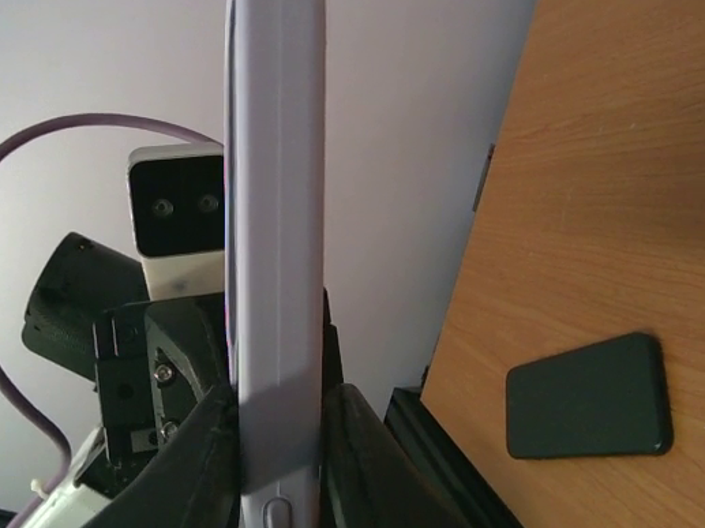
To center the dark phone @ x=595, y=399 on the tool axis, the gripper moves 20.3 cm right and 18.9 cm down.
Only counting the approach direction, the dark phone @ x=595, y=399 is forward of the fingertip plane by 18.5 cm.
